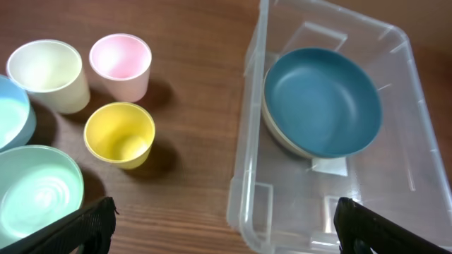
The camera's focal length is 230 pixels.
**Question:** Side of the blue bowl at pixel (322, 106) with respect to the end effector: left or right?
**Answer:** right

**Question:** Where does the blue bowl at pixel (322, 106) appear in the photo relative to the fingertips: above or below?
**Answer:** above

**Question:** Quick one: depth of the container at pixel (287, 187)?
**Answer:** about 38.2 centimeters

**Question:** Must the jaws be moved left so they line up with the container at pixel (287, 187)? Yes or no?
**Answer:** no

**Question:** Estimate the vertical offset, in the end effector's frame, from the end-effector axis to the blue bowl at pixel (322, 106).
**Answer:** down: 8.2 centimeters

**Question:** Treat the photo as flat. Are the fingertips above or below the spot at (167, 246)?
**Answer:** above

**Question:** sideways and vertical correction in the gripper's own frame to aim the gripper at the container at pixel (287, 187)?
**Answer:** right: 10.2 centimeters, then down: 18.5 centimeters

